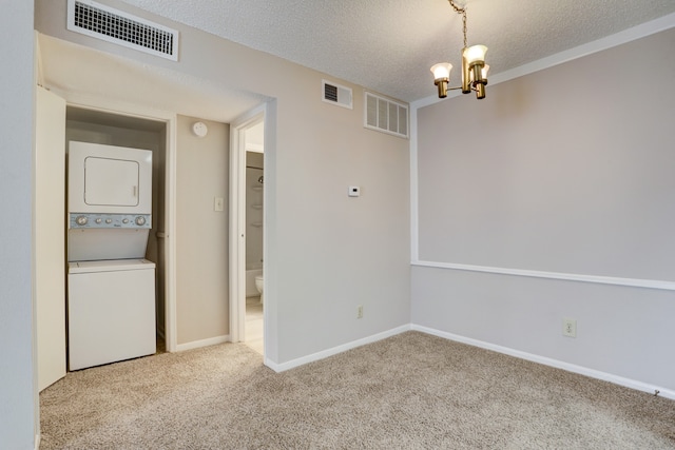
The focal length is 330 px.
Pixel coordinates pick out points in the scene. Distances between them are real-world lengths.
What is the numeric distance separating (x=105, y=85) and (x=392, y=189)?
8.07 ft

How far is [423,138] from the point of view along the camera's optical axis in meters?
3.41

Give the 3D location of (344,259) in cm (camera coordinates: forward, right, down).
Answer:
(292, 6, 30)

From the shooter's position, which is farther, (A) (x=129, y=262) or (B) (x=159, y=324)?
(B) (x=159, y=324)

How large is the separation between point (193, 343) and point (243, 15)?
103 inches

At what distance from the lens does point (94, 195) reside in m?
2.60

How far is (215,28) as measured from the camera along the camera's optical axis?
7.01 feet

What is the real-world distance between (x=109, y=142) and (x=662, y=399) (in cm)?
468

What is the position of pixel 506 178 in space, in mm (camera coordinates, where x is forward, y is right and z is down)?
(2807, 1419, -389)

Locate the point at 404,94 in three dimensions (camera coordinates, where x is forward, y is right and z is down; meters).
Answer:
(3.28, 0.66, -1.28)

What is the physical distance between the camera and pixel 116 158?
8.89 ft

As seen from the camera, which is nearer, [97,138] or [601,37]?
[601,37]

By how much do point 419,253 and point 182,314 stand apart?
232cm

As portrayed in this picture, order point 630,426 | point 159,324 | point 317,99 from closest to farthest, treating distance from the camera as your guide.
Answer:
point 630,426 → point 317,99 → point 159,324

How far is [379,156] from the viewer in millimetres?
3205

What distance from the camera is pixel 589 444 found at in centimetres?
164

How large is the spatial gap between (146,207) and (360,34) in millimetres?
2193

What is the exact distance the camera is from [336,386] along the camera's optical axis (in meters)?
2.25

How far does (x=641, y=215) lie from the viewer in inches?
85.4

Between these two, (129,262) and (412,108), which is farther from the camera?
(412,108)

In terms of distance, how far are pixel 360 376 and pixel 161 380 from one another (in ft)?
4.55

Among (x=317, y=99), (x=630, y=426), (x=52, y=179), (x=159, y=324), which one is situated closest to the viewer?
(x=630, y=426)

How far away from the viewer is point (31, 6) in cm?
125
